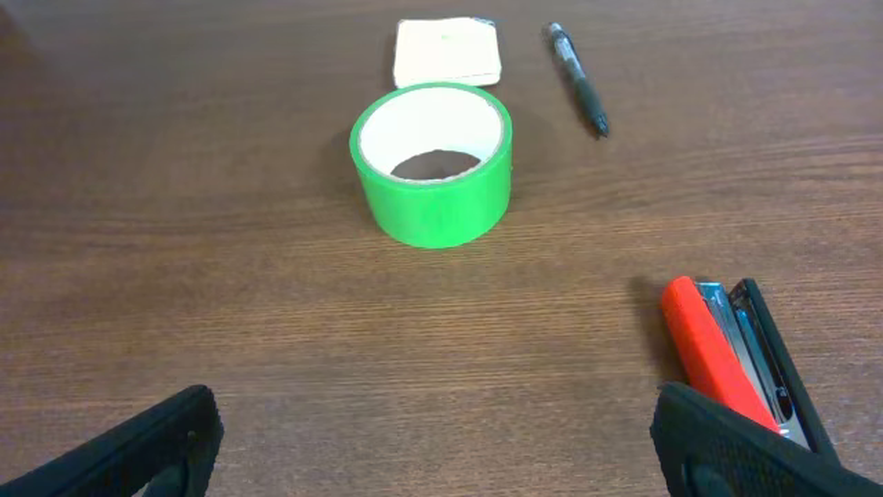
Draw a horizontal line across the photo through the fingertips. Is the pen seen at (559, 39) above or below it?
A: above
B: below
A
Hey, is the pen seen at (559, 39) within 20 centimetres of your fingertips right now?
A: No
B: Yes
A
